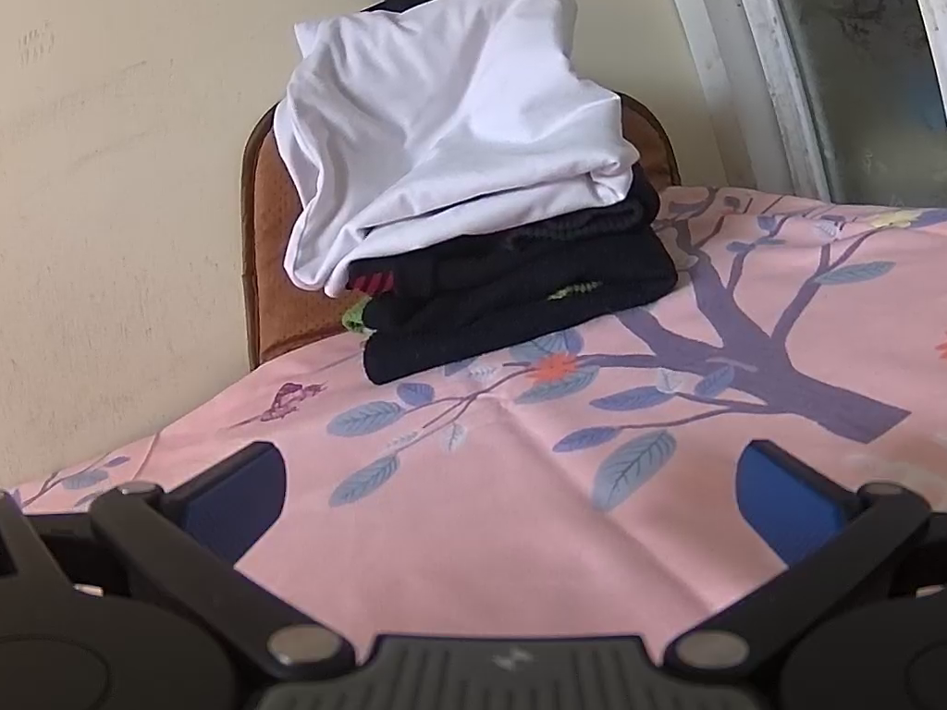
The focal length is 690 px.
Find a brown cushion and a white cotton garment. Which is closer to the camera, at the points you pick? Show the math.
Brown cushion: pixel (285, 317), depth ≈ 54.1 cm
White cotton garment: pixel (439, 121), depth ≈ 45.1 cm
Compare the depths: 45.1 < 54.1
Closer to the camera: white cotton garment
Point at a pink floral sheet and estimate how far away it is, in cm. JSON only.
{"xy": [552, 483], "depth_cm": 26.0}
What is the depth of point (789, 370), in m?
0.274
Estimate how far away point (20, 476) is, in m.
0.477
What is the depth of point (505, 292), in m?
0.397
